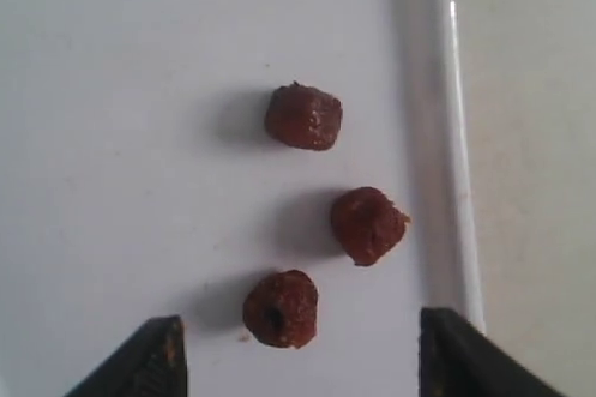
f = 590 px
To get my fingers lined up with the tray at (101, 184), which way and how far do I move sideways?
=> That's 6.6 cm to the left.
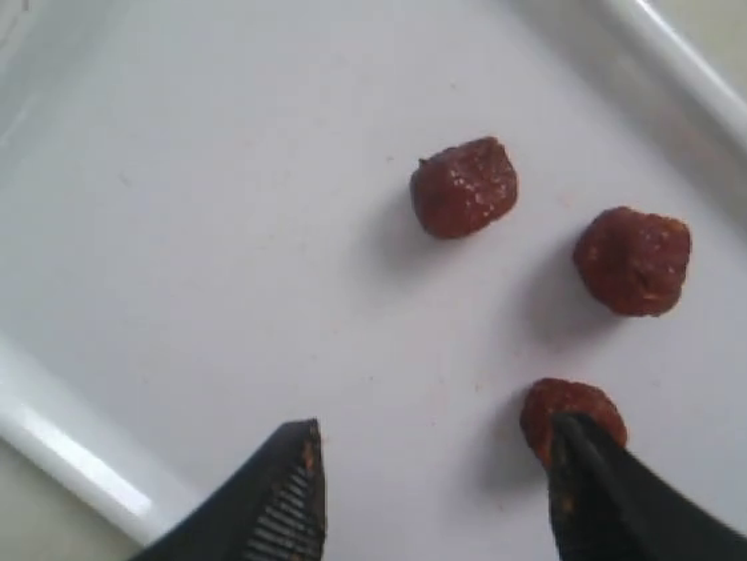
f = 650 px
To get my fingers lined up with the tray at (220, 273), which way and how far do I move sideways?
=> That's 5.6 cm to the left.
